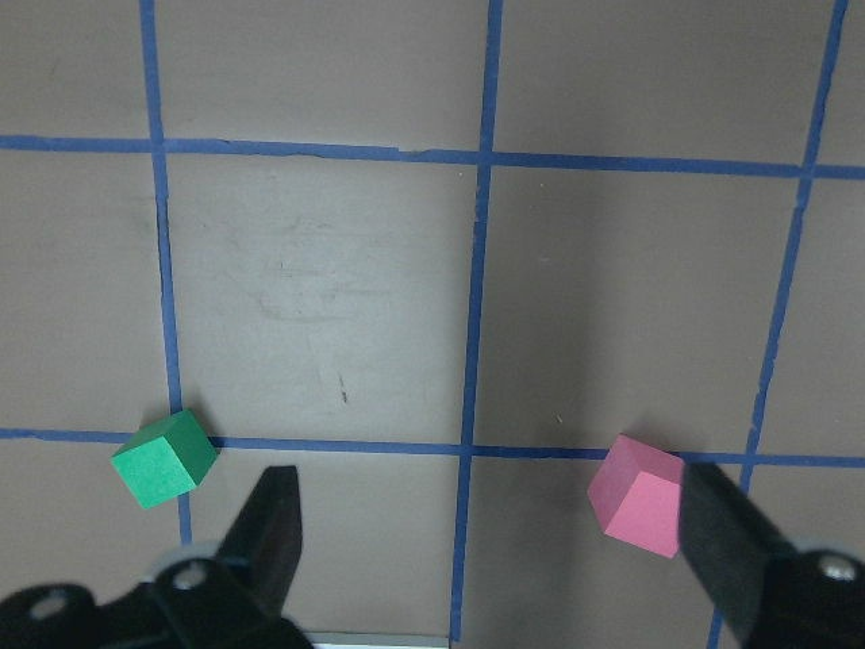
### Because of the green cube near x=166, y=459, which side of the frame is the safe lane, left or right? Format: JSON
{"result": "right"}

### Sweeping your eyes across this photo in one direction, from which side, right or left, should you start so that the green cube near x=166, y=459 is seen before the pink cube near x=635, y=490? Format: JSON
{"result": "left"}

